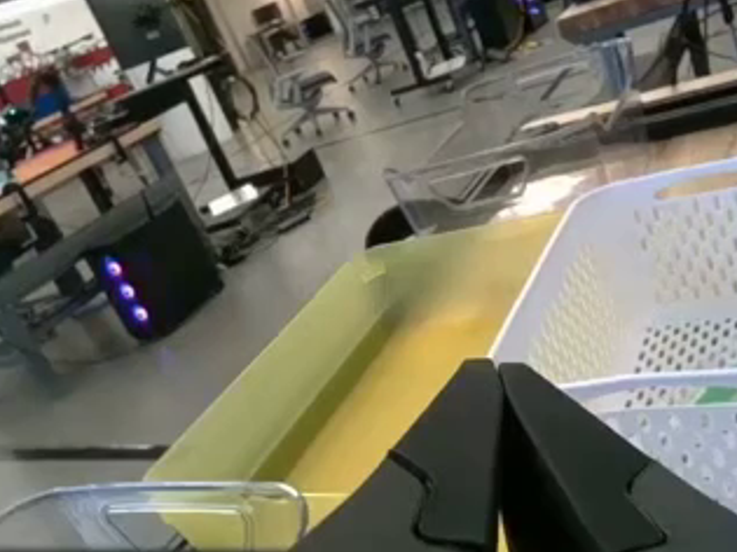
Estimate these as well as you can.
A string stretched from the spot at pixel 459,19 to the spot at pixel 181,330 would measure 3078 millimetres.
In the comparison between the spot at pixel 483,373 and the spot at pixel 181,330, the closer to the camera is the spot at pixel 483,373.
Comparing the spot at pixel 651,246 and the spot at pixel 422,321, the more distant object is the spot at pixel 422,321.
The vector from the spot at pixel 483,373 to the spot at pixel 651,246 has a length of 354 millimetres.
